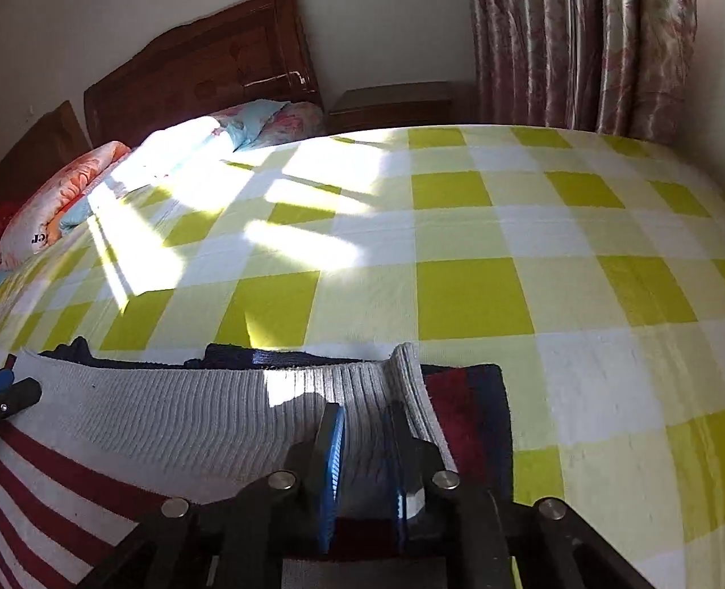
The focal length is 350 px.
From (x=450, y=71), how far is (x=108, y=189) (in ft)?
4.615

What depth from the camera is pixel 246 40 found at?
1.223 metres

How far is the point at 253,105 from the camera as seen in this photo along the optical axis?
4.008 ft

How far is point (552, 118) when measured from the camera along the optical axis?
1.918 feet

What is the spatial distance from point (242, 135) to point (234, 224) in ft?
3.272

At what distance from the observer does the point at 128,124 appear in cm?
150.6

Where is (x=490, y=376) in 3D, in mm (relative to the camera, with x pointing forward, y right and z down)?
(127, 50, 31)

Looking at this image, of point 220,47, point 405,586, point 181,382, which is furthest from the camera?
point 220,47

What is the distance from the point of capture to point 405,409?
117 millimetres

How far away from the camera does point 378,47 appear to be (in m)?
1.279

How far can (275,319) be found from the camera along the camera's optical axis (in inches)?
7.45

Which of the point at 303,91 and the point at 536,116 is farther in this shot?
the point at 303,91

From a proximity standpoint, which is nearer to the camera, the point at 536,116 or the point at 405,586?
the point at 405,586

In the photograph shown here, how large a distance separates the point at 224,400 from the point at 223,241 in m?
0.163

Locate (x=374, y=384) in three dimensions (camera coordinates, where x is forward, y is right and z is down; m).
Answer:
(0.129, 0.004, 0.034)

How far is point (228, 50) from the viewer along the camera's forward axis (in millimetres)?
1254

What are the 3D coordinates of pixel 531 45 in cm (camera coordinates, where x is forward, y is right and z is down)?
(60.9, 39.7, -60.5)

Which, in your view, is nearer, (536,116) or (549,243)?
(549,243)

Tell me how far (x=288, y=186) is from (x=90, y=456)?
0.264 m

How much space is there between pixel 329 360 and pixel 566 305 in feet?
0.406

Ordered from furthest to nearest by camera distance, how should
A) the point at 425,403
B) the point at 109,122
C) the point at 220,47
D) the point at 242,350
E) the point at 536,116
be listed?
the point at 109,122 > the point at 220,47 > the point at 536,116 > the point at 242,350 > the point at 425,403

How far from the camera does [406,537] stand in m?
0.060

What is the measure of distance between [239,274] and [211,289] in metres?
0.022
